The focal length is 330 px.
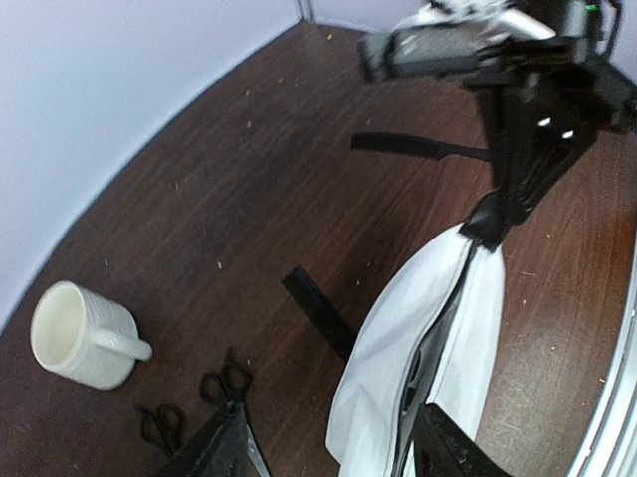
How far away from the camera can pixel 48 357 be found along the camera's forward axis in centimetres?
24.5

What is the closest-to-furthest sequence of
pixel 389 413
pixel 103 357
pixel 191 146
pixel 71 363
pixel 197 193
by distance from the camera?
pixel 389 413 < pixel 71 363 < pixel 103 357 < pixel 197 193 < pixel 191 146

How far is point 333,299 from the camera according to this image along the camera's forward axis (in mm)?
318

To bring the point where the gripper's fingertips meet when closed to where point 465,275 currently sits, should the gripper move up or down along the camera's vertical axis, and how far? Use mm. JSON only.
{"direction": "up", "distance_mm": 37}

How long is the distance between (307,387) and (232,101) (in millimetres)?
445

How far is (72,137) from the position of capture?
1.284ft

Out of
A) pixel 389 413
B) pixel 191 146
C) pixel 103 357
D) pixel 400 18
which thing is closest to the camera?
pixel 389 413

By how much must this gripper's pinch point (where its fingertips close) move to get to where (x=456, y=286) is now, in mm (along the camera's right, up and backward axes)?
(73, 31, -89)

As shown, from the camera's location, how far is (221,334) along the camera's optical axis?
0.316m

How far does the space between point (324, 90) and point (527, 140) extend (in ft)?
1.286

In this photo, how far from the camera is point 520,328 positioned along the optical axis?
27.5 centimetres

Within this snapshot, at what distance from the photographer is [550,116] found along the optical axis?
13.6cm

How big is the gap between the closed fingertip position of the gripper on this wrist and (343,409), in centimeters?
11.0

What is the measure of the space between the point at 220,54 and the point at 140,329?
507 mm

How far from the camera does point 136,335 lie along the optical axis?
0.319 meters

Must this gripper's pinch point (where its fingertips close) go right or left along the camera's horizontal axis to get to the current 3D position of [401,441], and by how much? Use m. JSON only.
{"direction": "right", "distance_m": 0.039}

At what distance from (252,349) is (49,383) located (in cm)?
30.3

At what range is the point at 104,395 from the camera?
0.978ft

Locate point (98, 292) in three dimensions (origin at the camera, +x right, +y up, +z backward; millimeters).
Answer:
(-297, -57, -363)

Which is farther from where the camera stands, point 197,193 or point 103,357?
point 197,193

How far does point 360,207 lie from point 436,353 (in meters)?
0.208

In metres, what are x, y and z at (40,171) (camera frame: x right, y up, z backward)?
(-0.432, 0.117, -0.368)

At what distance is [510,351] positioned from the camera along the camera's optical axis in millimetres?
268

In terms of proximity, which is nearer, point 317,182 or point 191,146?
point 317,182

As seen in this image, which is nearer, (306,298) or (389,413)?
(389,413)

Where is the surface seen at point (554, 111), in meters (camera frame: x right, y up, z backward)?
(0.116, 0.070, -0.134)

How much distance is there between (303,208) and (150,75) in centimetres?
37.0
